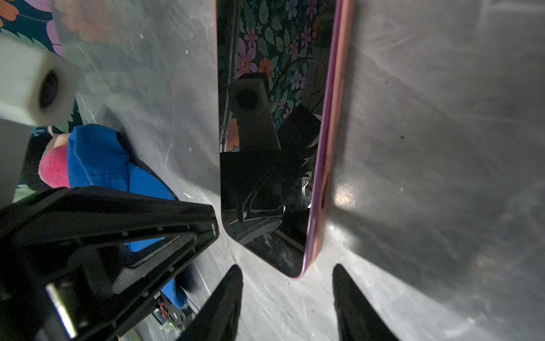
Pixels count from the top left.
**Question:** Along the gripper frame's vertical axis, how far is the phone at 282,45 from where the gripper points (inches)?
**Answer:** 3.7 up

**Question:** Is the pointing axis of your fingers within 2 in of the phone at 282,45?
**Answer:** No.

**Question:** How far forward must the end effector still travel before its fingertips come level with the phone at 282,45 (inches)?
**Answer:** 1.6

